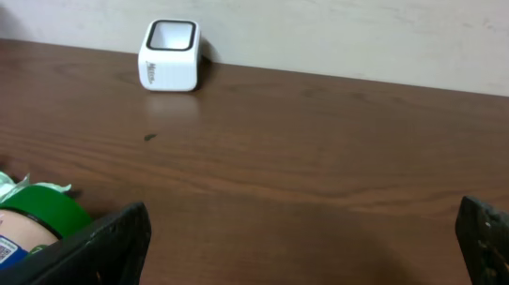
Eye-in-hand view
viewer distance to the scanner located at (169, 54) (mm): 458
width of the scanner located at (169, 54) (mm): 86
